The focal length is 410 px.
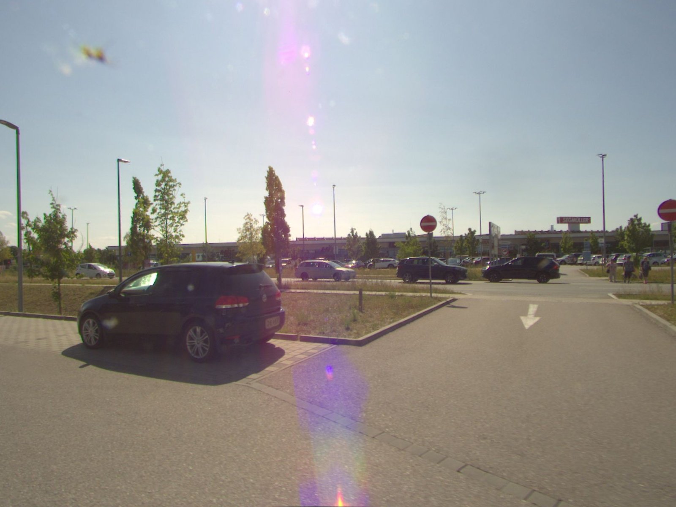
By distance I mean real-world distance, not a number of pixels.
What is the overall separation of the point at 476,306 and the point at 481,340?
5378 millimetres

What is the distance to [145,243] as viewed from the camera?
28.0 meters

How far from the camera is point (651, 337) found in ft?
26.3

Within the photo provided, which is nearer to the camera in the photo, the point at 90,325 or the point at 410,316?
the point at 90,325

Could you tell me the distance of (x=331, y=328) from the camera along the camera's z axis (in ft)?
29.9

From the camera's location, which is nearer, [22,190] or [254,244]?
[22,190]

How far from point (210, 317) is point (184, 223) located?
37.9 feet

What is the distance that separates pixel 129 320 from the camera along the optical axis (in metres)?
6.83

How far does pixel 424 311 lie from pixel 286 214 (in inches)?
560

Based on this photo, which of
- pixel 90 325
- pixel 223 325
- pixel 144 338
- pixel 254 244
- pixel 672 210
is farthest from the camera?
pixel 254 244

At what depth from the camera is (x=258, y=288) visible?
663cm

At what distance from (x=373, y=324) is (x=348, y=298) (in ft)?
19.3

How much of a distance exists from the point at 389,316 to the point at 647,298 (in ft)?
35.5

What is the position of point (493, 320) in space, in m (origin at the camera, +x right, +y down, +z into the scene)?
(3.72, 1.55, 10.15)

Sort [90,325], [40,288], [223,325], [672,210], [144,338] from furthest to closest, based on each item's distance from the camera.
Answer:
[40,288] > [672,210] > [90,325] > [144,338] > [223,325]

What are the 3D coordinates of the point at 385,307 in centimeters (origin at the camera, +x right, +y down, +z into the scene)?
(147, 160, 1291)

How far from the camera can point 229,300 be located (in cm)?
625

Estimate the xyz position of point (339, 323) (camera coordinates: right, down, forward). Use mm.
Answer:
(26, 1559, 9570)

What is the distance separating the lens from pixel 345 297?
16.1 meters

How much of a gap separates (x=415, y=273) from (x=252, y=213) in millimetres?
28494

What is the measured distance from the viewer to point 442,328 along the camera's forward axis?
29.3 ft

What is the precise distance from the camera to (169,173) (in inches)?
638
